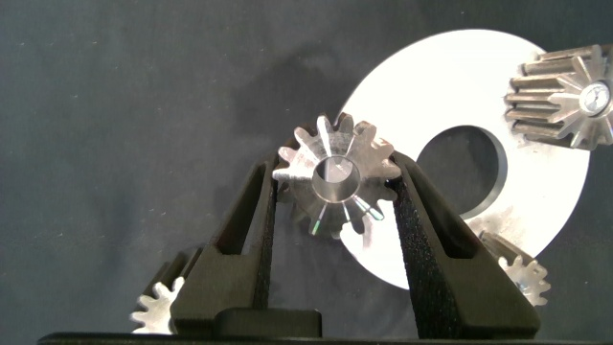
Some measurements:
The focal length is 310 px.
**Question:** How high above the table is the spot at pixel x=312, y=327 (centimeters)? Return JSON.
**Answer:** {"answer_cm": 10.7}

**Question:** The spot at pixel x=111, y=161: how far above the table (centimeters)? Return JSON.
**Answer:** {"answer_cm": 0.0}

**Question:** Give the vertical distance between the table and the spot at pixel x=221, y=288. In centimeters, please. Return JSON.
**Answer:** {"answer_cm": 9.7}

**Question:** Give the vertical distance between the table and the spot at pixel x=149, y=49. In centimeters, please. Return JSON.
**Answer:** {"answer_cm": 0.0}

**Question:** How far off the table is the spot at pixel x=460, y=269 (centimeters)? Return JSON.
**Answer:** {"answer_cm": 9.5}

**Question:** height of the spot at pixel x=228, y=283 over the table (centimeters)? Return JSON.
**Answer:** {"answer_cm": 9.6}

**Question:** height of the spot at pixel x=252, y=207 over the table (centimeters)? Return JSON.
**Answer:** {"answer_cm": 6.7}

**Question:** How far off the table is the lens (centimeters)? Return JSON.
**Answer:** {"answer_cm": 15.8}

